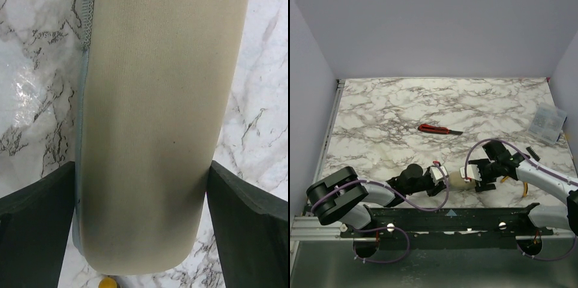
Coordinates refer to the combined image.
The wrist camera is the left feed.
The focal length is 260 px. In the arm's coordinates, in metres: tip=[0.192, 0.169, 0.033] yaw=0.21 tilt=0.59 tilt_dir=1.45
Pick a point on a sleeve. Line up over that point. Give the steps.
Sleeve: pixel (157, 126)
Spot straight below the gripper: (142, 167)
Offset right in the image: about 0.005 m
Offset up in the image: about 0.031 m
Image right, in the arm's axes = (cos(yaw), sin(yaw)) = (cos(0.21), sin(0.21)) = (0.978, 0.208)
Image up, in the arm's axes = (-sin(yaw), cos(yaw)) = (-0.208, 0.978)
Move = offset right * image right + offset up * image up = 0.005 * (0.978, 0.208) + 0.031 * (-0.208, 0.978) = (-0.002, 0.031) m
New position = tip + move = (0.192, 0.169) + (-0.002, 0.031) = (0.190, 0.200) m
Distance to move = sqrt((-0.002)^2 + 0.031^2) = 0.031 m
Lined up before the move (within 0.02 m)? 0.031 >= 0.02, so no
